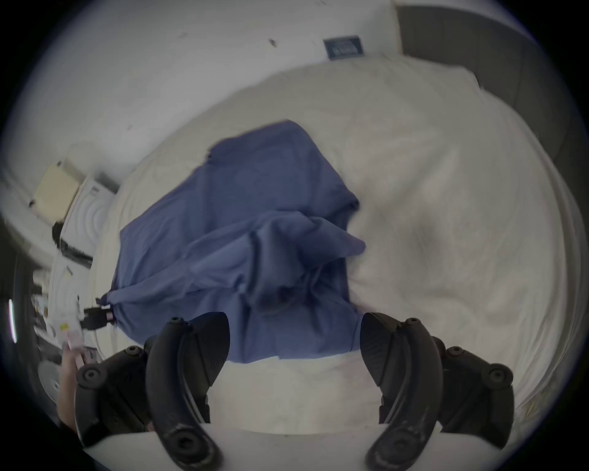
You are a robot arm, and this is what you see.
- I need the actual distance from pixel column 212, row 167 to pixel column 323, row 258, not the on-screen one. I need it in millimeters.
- Roughly 272 millimeters in a straight line.
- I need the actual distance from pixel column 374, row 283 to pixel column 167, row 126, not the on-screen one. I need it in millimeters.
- Roughly 1198 millimeters in a straight line.
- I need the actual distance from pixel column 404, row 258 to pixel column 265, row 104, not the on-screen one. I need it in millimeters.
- Roughly 476 millimeters in a straight line.
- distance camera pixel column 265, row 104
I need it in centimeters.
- I'd say 38 centimeters.
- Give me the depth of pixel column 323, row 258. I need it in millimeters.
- Maybe 156 millimeters.
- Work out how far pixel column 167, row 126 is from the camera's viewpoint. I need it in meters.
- Close to 0.71 meters.
